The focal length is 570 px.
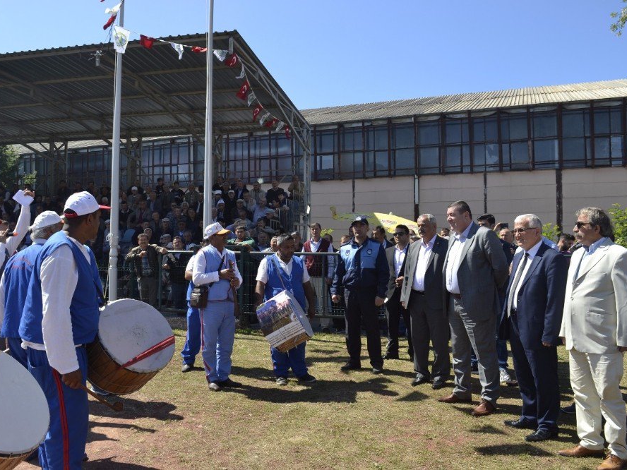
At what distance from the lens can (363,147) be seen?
88.1 feet

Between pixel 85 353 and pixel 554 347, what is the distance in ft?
12.8

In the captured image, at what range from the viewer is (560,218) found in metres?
24.6

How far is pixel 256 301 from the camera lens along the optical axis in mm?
7522

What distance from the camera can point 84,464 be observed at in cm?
460

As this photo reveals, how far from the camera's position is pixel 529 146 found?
24842 millimetres

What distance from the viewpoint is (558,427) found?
5.38 metres

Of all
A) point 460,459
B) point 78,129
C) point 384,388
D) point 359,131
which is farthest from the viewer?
point 359,131

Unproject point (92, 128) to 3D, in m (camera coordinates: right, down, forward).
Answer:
(-8.00, -3.87, 20.55)

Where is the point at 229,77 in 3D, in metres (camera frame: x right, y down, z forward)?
(-2.22, -4.15, 15.04)

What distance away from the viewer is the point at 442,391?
6.76m

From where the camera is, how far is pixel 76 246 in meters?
3.56

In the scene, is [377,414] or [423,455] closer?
[423,455]

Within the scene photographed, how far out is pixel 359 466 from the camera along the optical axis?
179 inches

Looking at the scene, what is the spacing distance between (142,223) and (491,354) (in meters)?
12.4

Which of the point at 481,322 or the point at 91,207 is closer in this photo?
the point at 91,207

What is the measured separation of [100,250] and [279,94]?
643 cm

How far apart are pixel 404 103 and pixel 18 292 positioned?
27.9 meters

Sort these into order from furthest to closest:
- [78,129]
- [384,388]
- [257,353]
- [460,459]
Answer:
[78,129], [257,353], [384,388], [460,459]

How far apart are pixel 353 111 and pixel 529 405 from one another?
82.4ft

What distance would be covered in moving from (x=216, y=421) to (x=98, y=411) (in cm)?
134

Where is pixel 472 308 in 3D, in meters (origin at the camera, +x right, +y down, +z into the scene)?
(1.62, 0.75, 5.87)

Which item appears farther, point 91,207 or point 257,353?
point 257,353
